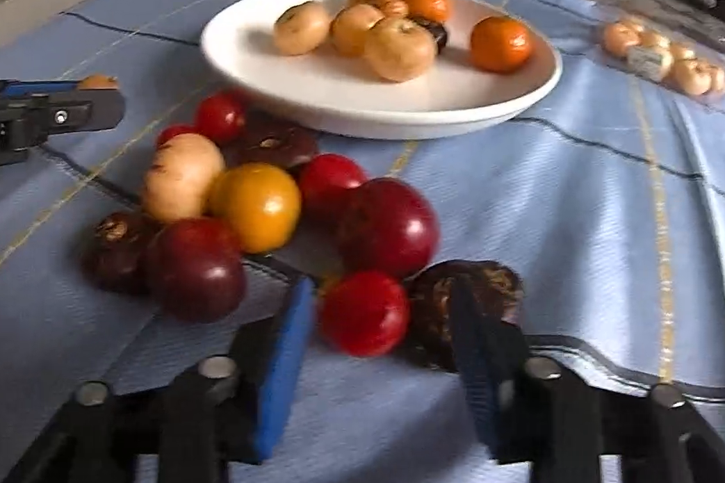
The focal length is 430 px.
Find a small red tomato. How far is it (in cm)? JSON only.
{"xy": [364, 313], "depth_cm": 13.5}
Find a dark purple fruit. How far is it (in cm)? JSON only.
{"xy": [433, 302], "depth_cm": 14.4}
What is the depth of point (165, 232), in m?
0.142
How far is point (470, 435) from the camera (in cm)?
12.3
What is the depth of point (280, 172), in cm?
17.4
